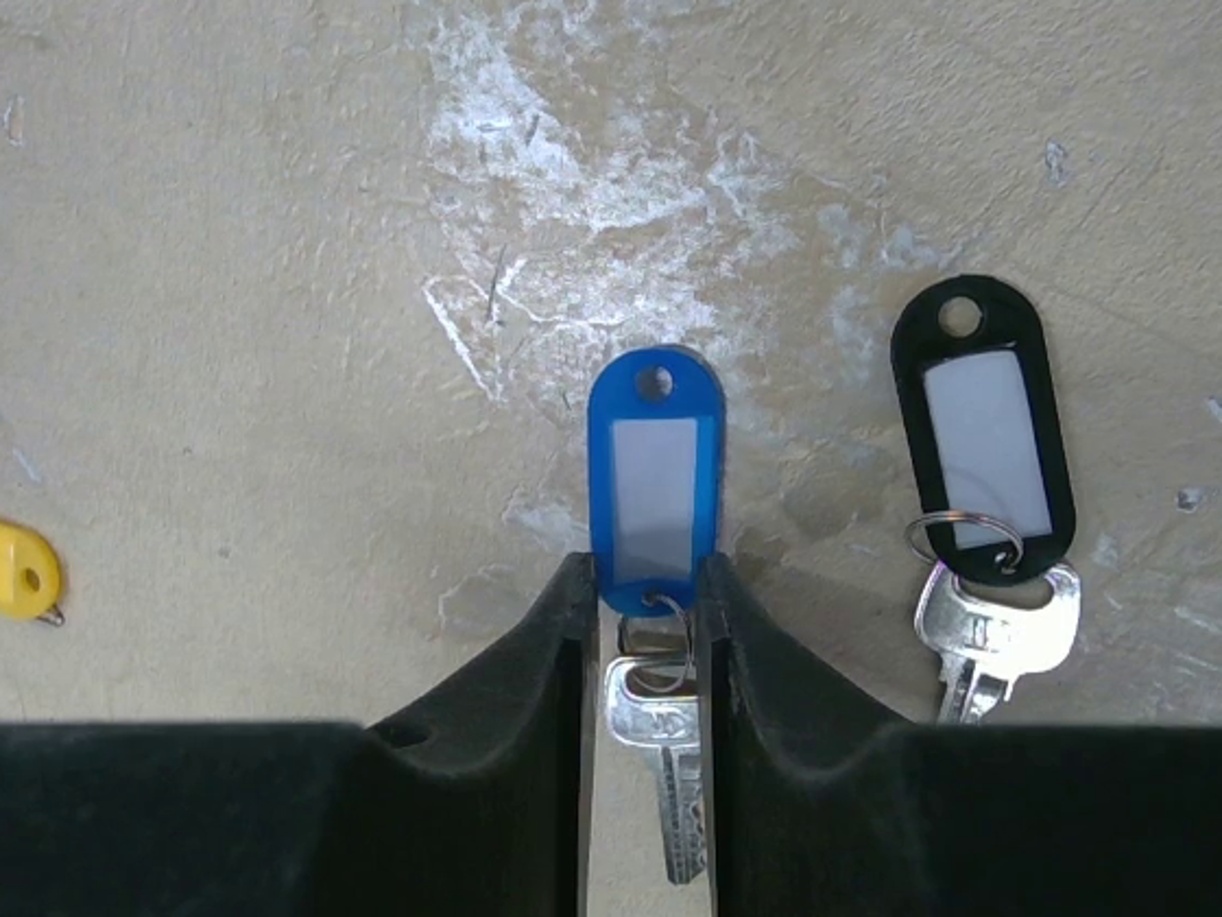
Scanning the image from left to right, is the blue plastic key tag at (x=657, y=398) passed before the black plastic key tag at (x=974, y=380)? yes
Does the left side of the frame lie nearer to the black plastic key tag at (x=974, y=380) than the right side does? no
